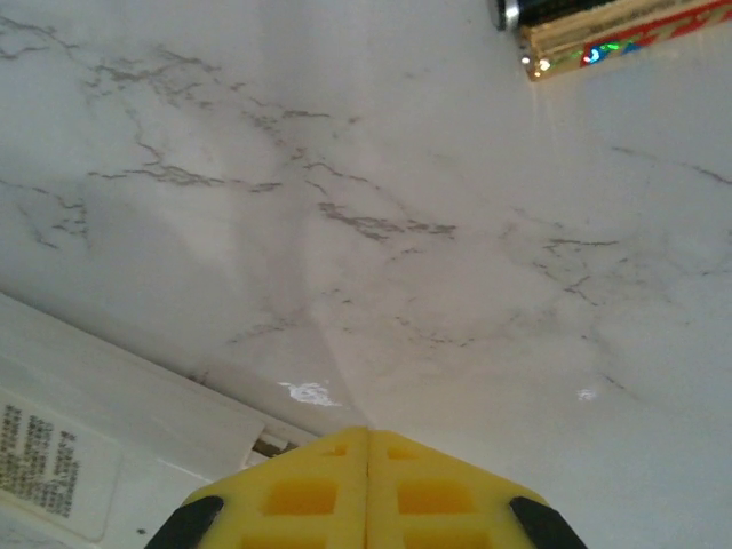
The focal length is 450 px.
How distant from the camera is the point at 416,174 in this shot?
0.09 m

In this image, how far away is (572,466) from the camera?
10.3cm

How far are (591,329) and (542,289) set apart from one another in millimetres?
14

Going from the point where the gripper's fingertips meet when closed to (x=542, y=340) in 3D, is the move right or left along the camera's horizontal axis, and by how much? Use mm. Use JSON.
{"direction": "right", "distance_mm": 38}

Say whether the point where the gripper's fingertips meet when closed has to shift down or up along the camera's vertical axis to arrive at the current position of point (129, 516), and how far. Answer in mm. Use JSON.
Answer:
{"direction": "down", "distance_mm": 21}

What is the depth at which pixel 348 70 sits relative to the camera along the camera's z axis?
0.09 meters

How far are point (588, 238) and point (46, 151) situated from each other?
0.12 m

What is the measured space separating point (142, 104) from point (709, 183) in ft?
0.39

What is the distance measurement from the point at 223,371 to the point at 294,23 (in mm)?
81

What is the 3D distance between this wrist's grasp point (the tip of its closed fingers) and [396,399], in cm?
1.7

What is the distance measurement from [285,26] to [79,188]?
0.205ft

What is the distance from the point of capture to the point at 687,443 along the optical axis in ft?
0.32

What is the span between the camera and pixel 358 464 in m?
0.07

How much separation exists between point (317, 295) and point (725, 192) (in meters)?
0.08

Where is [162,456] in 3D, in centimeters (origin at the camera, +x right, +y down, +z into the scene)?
(-4.5, 4.0, 9.9)

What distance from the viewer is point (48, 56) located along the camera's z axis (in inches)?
3.98

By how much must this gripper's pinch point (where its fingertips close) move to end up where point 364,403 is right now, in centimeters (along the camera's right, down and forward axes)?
(-0.1, -0.6, 1.5)

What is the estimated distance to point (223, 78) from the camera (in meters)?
0.10

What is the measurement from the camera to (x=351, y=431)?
0.286 feet

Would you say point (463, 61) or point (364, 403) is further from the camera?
point (364, 403)

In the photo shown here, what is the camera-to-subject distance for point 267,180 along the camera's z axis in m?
0.10

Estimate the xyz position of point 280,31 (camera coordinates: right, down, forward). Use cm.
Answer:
(-1.7, -5.1, 9.2)

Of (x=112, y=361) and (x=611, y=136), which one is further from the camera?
(x=112, y=361)

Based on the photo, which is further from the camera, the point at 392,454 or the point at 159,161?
the point at 159,161

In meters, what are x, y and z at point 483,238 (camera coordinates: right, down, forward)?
(0.025, -0.008, 0.095)
